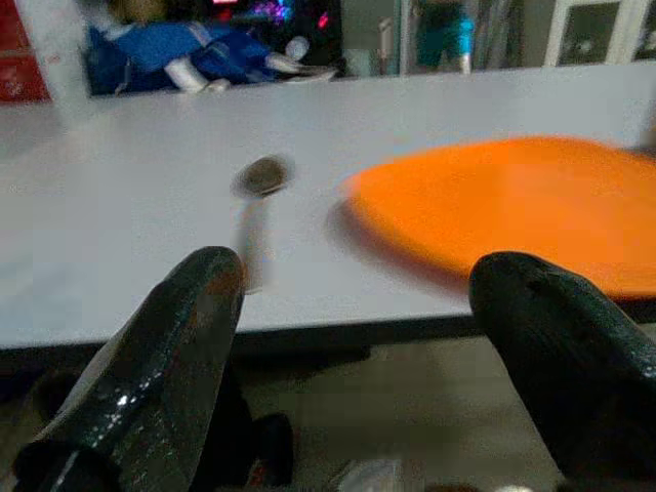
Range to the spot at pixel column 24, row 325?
approximately 208 mm
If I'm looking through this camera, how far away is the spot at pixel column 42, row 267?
approximately 256 mm
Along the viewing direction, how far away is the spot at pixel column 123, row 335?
approximately 63 mm
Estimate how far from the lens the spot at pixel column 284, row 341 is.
approximately 202 mm
